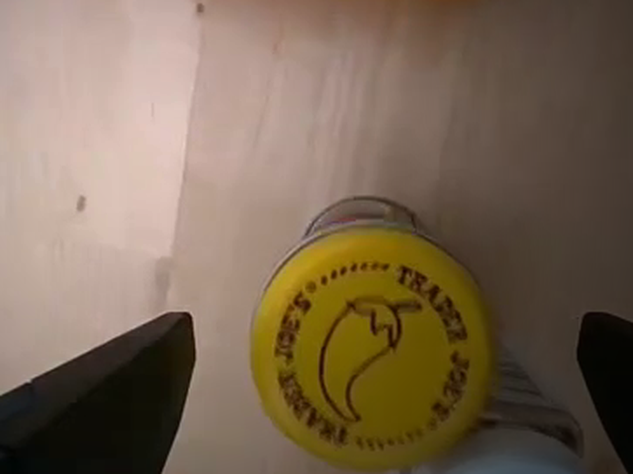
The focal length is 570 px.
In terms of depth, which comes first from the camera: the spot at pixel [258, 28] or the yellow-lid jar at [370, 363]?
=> the yellow-lid jar at [370, 363]
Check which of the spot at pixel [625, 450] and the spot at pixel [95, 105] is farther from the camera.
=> the spot at pixel [95, 105]
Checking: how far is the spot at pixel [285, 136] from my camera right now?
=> ~0.208 metres
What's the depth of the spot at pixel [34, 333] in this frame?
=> ~0.226 metres
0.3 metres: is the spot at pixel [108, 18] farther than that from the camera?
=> no
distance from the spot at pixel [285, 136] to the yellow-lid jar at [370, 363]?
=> ~0.120 metres
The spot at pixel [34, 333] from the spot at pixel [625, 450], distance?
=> ~0.212 metres
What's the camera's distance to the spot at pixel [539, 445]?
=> ~0.115 metres
